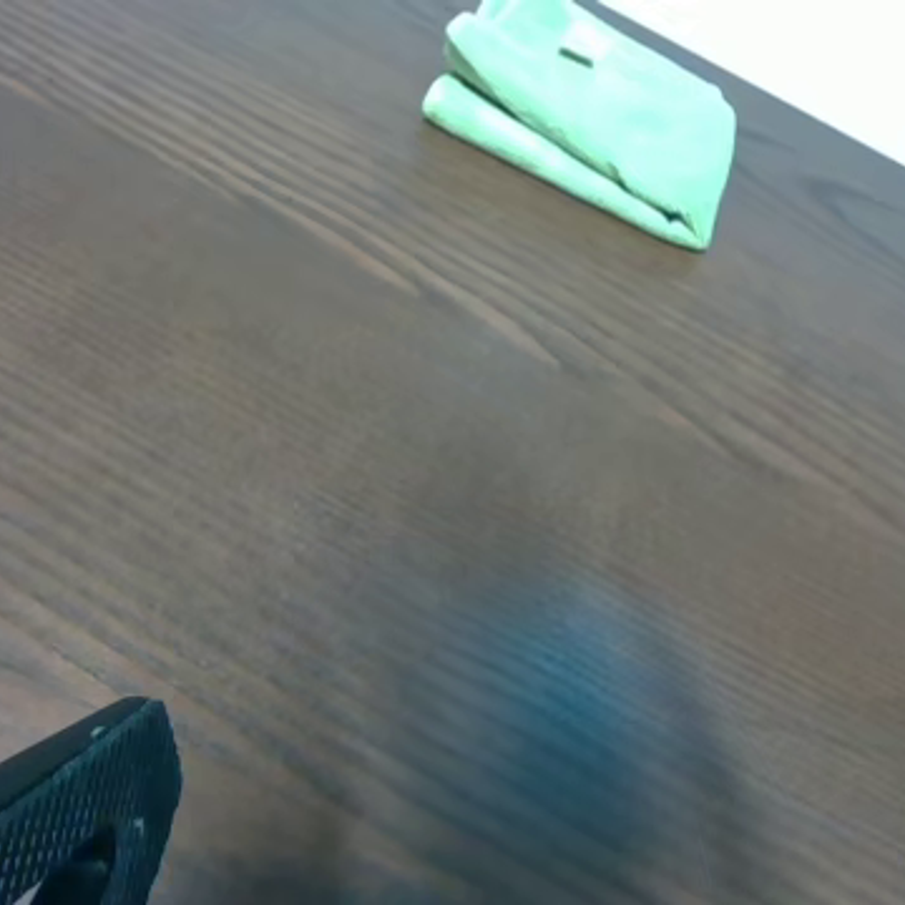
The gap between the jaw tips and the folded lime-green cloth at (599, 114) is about 38 centimeters.
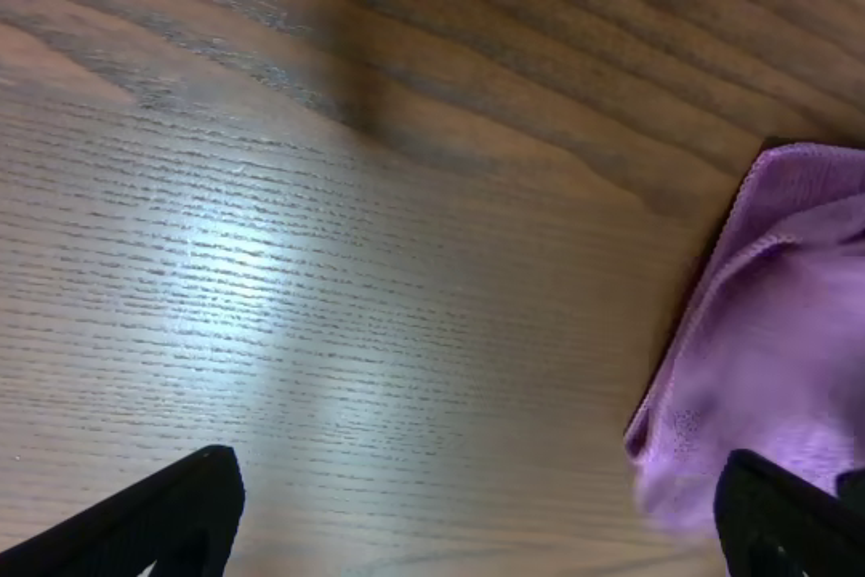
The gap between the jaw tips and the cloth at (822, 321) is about 19 centimeters.
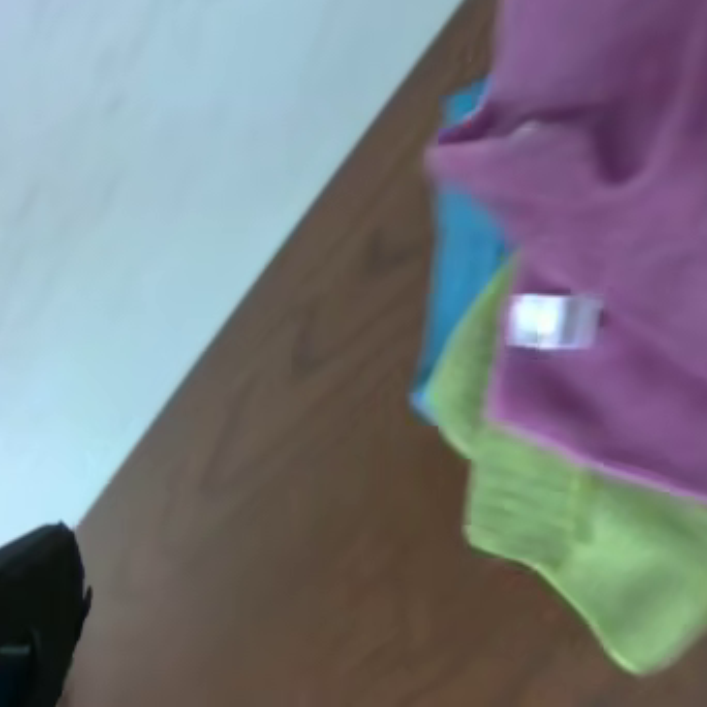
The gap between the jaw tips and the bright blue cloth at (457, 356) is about 18 centimeters.
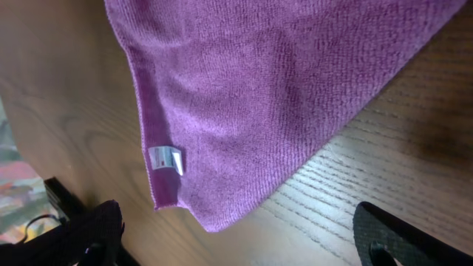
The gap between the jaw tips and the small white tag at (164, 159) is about 13 centimeters.
